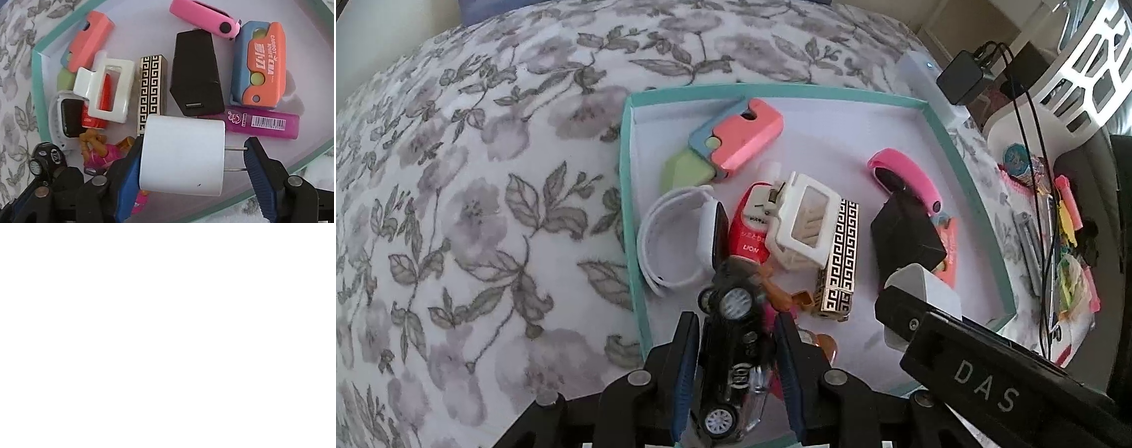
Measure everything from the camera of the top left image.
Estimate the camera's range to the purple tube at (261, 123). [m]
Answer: 0.143 m.
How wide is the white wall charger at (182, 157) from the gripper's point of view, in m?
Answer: 0.041 m.
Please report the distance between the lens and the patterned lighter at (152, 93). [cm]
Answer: 16.0 cm.
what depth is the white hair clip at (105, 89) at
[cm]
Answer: 16.3 cm.
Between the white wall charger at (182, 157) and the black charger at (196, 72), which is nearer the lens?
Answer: The white wall charger.
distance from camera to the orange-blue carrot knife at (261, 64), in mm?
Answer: 144 mm.
